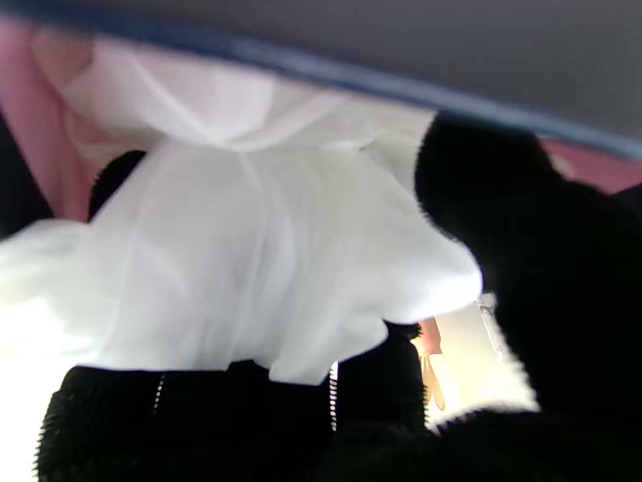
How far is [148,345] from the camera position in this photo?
0.263 ft

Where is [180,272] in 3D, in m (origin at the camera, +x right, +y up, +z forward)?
(-0.032, -0.007, 0.081)

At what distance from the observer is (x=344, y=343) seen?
0.304 ft

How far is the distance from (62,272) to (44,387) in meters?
0.31

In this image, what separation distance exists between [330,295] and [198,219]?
0.122 ft

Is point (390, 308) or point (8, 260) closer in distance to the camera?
point (8, 260)

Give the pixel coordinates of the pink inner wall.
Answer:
[15, 113]

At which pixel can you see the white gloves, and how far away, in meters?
[243, 269], 0.086 meters

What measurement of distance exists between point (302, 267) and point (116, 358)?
4.8cm

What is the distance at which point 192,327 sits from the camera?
0.272ft

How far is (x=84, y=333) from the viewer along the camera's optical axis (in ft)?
0.25

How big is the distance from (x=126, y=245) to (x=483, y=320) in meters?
0.73

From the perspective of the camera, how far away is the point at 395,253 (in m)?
0.10

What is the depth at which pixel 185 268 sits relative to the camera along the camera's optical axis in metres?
0.08

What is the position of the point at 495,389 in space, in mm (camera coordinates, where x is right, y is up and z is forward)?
(292, -252, 651)

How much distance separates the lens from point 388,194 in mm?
95

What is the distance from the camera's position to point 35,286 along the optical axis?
7.3 cm
